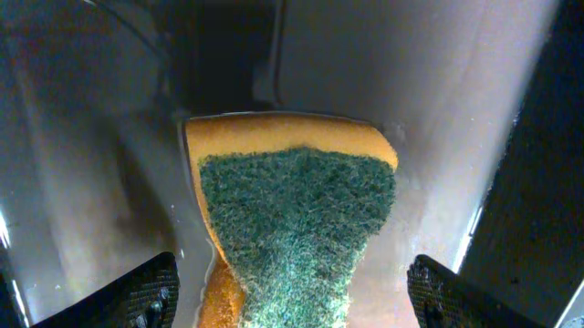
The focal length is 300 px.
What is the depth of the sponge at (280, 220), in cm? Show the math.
Actual size ~ 5.0 cm
Edges: (204, 220), (385, 220)
Size in the image = 385 - 204 = 181 px
Depth = focal length * actual size / size in the image = 300 * 5.0 / 181 = 8.3 cm
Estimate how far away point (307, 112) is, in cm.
9.3
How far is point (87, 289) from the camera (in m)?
0.10
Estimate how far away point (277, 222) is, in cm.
8.0
